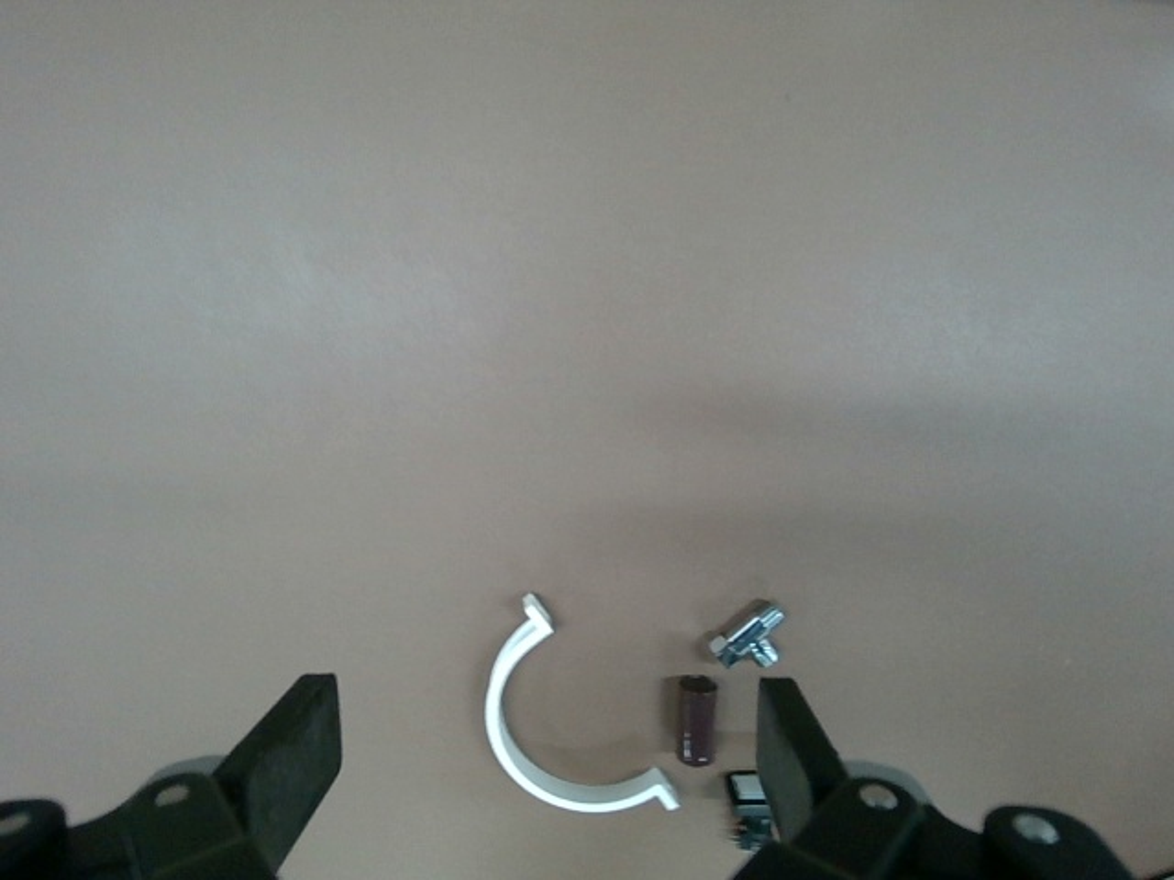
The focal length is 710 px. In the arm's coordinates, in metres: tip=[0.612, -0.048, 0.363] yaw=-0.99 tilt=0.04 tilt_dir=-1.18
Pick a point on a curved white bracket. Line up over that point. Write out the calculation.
Curved white bracket: pixel (573, 796)
Going straight down, the gripper lands at: (560, 485)
Error right in the picture ~ 0.004 m
Error up in the picture ~ -0.240 m
Picture right, in the arm's axes = (cos(yaw), sin(yaw)) = (cos(-0.99), sin(-0.99)) = (0.549, -0.836)
Picture up, in the arm's axes = (-sin(yaw), cos(yaw)) = (0.836, 0.549)
Move = error right * picture right + error up * picture up = 0.004 * (0.549, -0.836) + (-0.240) * (0.836, 0.549) = (-0.198, -0.135) m
New position = tip + move = (0.612, -0.048) + (-0.198, -0.135) = (0.414, -0.183) m
Length of the move = sqrt((-0.198)**2 + (-0.135)**2) = 0.240 m
Already lined up (within 0.02 m)? 0.240 >= 0.02, so no
